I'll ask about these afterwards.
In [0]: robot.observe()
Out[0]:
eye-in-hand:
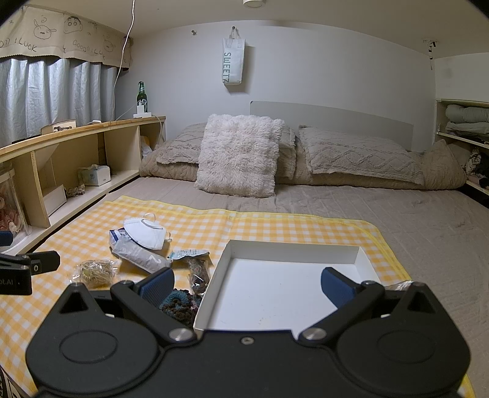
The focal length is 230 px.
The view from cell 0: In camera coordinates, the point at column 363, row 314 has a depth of 6.6 centimeters.
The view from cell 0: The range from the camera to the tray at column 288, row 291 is 43.1 centimeters.
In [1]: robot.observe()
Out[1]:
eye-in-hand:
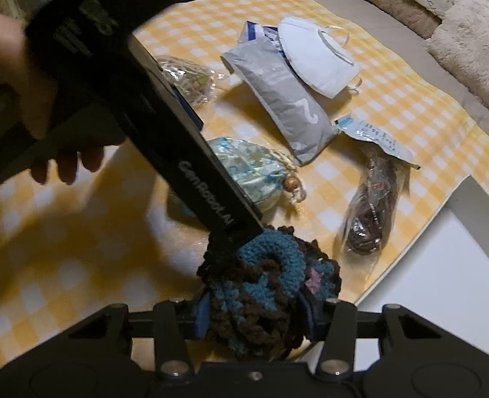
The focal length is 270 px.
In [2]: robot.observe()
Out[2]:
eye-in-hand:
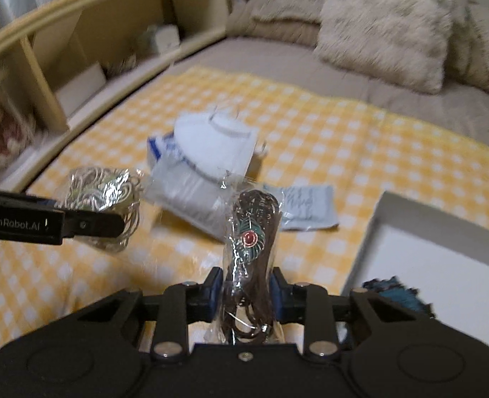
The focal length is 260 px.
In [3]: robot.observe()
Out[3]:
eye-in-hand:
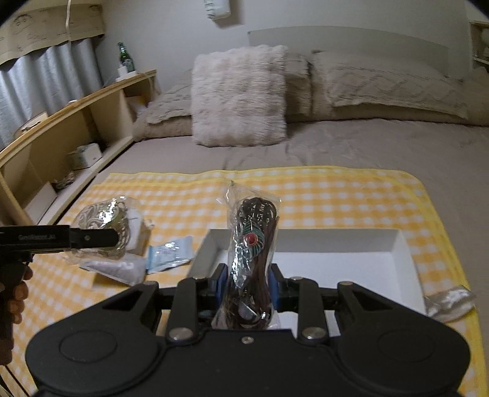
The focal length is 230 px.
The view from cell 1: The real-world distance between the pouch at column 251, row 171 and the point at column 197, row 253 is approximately 7.0 centimeters.
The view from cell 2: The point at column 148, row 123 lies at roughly 48.0 centimeters from the camera.
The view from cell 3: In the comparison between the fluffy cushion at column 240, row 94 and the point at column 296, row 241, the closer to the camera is the point at column 296, row 241.
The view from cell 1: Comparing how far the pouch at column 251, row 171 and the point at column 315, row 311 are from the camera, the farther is the pouch at column 251, row 171.
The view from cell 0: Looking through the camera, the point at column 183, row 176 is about 108.3 centimeters away.
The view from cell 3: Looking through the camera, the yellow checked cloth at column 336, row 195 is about 45.7 centimeters away.
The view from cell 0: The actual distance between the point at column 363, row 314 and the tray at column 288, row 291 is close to 38.6 centimeters.
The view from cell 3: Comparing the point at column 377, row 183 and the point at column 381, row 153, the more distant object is the point at column 381, row 153.
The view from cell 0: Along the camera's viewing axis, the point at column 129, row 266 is 46.5 centimeters out.
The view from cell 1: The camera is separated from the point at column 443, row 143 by 30.2 centimeters.
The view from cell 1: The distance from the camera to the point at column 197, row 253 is 19.5 centimeters.
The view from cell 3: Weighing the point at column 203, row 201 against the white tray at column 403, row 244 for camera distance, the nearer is the white tray at column 403, row 244.
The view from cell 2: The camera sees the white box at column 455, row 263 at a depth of 22.6 centimeters.
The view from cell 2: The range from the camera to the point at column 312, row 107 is 47.0 centimeters.
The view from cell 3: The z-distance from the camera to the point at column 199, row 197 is 54.3 centimeters.
